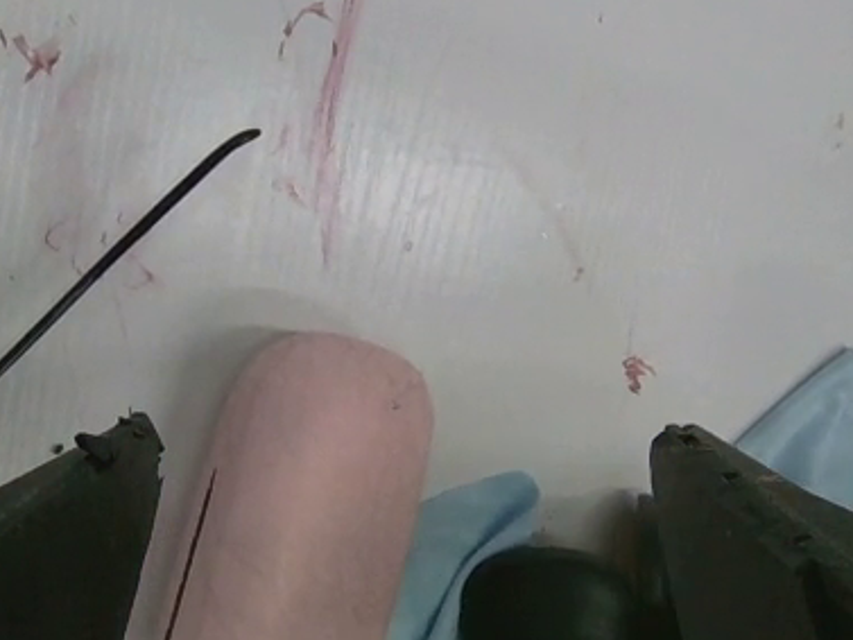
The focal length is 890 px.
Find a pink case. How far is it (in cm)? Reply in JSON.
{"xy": [297, 537], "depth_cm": 23.2}
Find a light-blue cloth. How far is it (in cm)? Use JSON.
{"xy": [474, 521], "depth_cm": 30.2}
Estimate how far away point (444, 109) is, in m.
0.281
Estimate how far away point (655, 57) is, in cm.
32.4
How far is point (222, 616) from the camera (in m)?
0.226
